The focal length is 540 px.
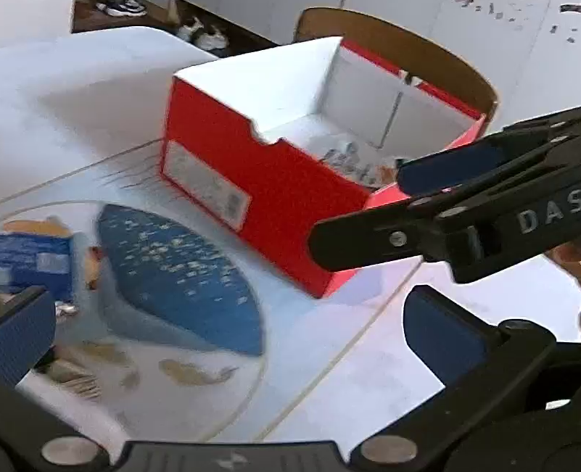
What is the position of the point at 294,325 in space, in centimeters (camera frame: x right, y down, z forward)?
(0.4, 7.0, 42.1)

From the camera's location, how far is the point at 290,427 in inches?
13.78

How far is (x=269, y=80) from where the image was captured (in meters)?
0.568

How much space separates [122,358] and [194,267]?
11.0 centimetres

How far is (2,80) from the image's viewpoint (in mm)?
565

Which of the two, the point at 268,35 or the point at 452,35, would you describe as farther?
the point at 268,35

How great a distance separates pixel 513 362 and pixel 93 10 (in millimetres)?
3106

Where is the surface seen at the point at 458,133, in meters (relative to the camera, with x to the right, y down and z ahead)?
(0.194, -0.113, 0.598)

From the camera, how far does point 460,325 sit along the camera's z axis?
10.9cm

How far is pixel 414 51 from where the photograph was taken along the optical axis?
1.025m

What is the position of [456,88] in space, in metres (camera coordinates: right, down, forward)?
(0.330, -0.277, 1.003)

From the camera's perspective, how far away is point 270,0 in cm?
236.2

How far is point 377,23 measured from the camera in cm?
104.4

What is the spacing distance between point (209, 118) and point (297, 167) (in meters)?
0.094

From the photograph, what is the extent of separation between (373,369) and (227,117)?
232 mm

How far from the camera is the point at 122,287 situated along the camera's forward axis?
40.0 centimetres

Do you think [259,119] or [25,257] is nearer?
[25,257]

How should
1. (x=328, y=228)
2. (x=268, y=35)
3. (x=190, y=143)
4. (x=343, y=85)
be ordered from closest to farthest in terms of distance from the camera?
(x=328, y=228)
(x=190, y=143)
(x=343, y=85)
(x=268, y=35)

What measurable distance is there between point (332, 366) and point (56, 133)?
360 mm

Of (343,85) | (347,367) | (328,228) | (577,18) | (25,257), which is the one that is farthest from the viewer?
(577,18)

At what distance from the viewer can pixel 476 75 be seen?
97.8 cm

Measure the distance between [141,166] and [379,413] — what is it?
32.2cm

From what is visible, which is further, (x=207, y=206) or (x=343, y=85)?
(x=343, y=85)
